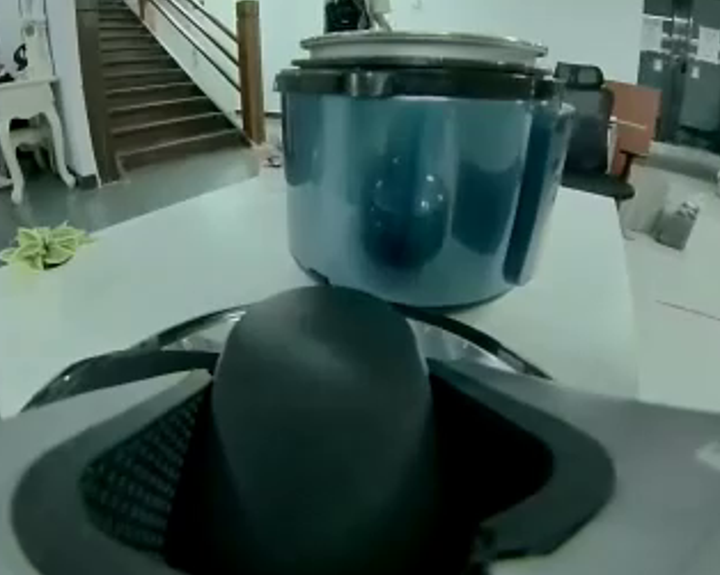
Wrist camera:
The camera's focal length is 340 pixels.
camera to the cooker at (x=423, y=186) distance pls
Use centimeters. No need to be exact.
22 centimeters.

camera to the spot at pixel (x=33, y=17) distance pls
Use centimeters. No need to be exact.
118 centimeters.

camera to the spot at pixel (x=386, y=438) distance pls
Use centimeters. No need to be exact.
9 centimeters.

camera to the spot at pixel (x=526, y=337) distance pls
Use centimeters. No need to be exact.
30 centimeters.

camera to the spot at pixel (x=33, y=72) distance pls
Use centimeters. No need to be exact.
135 centimeters.

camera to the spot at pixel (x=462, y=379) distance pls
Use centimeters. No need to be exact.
10 centimeters.

